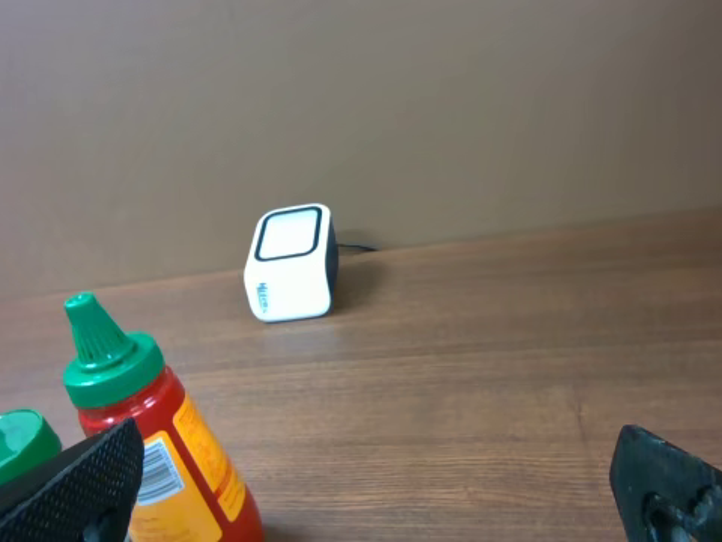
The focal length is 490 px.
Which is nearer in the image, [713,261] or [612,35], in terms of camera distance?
[713,261]

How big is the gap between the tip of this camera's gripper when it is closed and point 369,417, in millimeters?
284

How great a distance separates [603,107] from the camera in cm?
52.3

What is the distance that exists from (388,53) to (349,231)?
21.7cm

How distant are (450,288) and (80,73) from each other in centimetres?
50.2

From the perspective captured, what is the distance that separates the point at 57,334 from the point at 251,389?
0.34 m

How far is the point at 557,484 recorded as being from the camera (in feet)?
0.93

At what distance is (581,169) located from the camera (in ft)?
1.83

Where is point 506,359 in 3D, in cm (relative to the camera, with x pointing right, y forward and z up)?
(11.9, 39.4, -7.2)

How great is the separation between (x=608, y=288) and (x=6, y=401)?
60.3cm

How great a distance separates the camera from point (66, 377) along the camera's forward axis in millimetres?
212

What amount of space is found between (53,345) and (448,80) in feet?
1.82

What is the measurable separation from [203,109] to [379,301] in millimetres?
313

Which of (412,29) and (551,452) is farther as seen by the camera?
(412,29)

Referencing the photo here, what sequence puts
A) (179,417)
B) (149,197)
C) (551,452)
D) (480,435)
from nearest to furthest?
(179,417)
(551,452)
(480,435)
(149,197)

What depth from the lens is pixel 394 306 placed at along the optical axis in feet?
1.67

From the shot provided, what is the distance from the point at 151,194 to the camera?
0.65m

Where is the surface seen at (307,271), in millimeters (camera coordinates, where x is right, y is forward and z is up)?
(-54, 500, -1)

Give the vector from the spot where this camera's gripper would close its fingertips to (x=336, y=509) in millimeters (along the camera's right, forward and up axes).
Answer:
(-18, 208, -113)

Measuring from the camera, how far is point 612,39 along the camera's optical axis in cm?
49.2

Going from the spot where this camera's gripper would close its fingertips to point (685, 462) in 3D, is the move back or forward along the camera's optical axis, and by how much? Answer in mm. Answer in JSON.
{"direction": "back", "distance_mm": 21}

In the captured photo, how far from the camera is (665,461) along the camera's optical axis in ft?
0.25

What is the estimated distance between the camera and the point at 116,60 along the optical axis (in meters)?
0.57

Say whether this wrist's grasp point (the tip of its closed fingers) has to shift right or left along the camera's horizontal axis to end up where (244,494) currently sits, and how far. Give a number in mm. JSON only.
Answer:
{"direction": "left", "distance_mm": 66}

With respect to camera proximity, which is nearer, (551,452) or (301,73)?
(551,452)

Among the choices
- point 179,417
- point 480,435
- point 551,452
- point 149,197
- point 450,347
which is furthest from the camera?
point 149,197

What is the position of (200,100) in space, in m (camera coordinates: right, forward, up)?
(-0.189, 0.581, 0.202)
